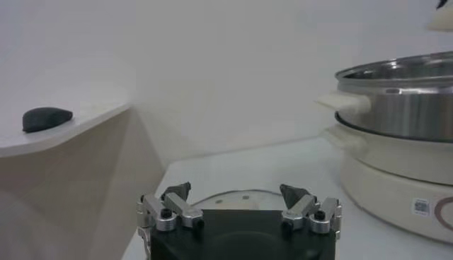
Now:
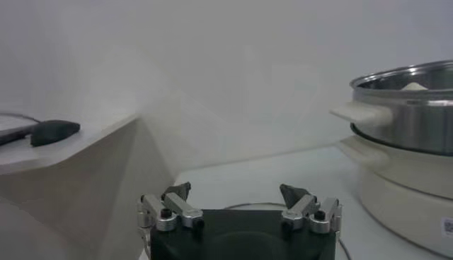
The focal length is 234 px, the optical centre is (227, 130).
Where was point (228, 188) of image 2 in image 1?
[218, 177]
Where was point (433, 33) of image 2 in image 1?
[416, 29]
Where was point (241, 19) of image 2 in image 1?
[232, 11]
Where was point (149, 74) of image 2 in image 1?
[141, 64]
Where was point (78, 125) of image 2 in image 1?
[70, 113]
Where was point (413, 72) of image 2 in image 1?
[393, 66]
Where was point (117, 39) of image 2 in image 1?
[108, 28]
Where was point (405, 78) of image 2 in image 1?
[387, 71]
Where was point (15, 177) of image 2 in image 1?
[5, 166]
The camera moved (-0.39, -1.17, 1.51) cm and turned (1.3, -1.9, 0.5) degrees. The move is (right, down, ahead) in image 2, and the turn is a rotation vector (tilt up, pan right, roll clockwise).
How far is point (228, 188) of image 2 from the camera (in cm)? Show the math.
Match in image 1: (218, 177)
Lens distortion: small
Corrected for the turn = (218, 177) rotated by (-1.3, 1.9, -0.5) degrees = (226, 183)
Shift in y = 183 - 188 = -5 px, too small to triangulate
Depth: about 55.0 cm
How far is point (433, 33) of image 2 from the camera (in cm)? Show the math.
Match in image 1: (416, 29)
Lens distortion: small
Corrected for the turn = (416, 29) rotated by (-1.3, 1.9, -0.5) degrees = (426, 31)
Shift in x = 426 - 433 = -7 px, too small to triangulate
Depth: about 57.3 cm
